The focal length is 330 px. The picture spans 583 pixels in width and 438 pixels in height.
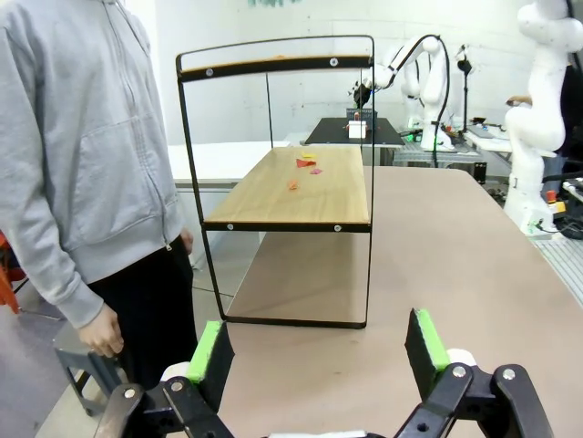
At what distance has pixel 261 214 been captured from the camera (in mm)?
392

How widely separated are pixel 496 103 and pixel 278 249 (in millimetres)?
3516

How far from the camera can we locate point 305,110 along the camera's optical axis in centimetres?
332.0

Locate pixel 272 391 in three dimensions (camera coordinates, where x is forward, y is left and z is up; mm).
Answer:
(348, 29, -179)

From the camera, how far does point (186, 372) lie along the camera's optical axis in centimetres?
10.6

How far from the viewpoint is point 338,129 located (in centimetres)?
224.5

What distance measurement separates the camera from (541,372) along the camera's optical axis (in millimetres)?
313

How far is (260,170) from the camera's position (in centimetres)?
55.9

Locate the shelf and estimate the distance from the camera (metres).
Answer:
(283,187), 0.474 metres

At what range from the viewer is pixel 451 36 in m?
2.721

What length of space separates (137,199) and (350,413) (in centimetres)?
50.1

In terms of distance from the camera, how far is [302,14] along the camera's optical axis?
2.847 m

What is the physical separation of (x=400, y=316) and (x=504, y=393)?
0.383 metres

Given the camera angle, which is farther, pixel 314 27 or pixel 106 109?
pixel 314 27

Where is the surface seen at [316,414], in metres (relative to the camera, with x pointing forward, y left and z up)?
(0.317, -0.020, -0.192)

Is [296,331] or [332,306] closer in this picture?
[296,331]

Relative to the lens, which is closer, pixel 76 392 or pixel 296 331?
pixel 296 331

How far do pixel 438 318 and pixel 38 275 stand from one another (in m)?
0.616
